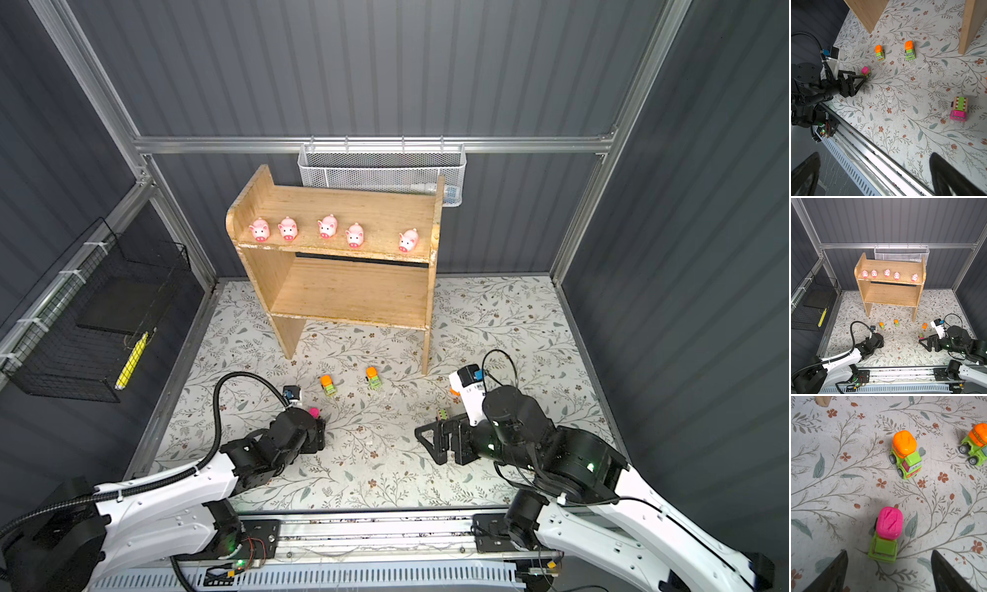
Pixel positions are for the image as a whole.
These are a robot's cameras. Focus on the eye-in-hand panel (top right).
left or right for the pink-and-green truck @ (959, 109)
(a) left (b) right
(b) right
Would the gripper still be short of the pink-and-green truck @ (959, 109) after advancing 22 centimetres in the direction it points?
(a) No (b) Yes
(a) No
